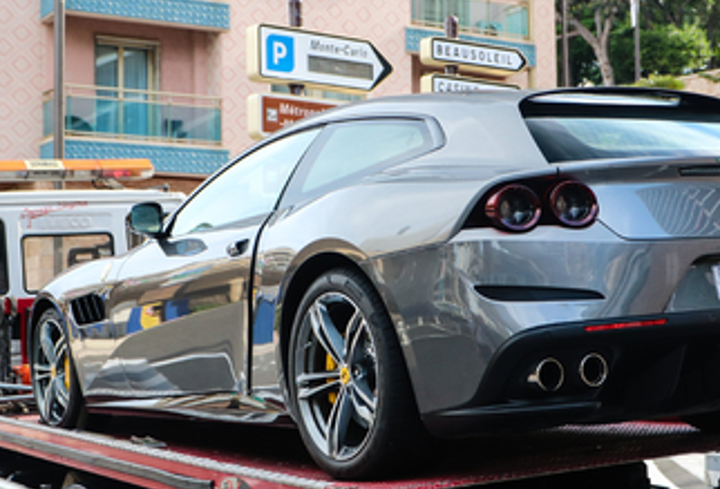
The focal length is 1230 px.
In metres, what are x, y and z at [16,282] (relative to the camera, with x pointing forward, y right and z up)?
(8.75, -2.43, -0.27)

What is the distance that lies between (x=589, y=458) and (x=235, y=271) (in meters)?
1.61

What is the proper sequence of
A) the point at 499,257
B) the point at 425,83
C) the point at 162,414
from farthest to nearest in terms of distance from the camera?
the point at 425,83 > the point at 162,414 > the point at 499,257

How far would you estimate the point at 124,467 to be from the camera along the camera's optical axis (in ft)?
15.9

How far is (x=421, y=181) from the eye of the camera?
406cm

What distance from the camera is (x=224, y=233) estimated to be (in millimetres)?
5126

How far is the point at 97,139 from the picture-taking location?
2230cm

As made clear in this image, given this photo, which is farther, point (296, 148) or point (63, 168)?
point (63, 168)

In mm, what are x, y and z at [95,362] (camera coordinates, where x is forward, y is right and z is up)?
(6124, -1314, -588)

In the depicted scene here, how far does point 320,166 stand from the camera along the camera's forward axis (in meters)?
4.83

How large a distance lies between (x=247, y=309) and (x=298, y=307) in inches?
15.3

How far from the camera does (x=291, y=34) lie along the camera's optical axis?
407 inches

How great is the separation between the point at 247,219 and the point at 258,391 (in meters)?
0.77

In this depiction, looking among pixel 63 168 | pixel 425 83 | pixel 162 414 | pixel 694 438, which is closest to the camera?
pixel 694 438

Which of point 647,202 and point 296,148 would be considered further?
point 296,148

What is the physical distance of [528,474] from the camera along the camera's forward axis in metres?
3.86

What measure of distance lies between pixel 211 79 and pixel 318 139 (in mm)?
19423

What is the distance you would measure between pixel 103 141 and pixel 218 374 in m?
18.0

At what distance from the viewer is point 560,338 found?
356 centimetres

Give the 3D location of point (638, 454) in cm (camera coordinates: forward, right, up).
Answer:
(422, 96, -72)

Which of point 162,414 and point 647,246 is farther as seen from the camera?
point 162,414

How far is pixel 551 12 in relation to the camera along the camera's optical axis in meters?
28.3

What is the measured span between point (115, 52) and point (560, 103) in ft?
66.6
